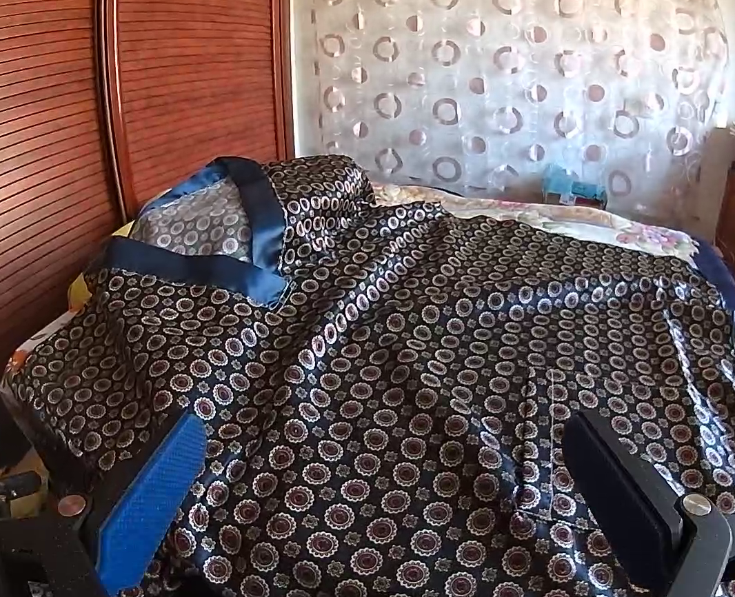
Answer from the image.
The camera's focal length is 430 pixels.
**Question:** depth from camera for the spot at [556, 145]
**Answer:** 6.3 feet

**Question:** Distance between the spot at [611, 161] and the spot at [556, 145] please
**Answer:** 1.0 feet

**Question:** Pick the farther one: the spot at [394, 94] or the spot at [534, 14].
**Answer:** The spot at [394, 94]

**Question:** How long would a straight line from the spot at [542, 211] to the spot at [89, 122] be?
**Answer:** 4.6 feet

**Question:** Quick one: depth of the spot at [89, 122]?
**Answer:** 2.4 feet

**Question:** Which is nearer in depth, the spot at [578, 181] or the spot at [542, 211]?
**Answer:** The spot at [542, 211]

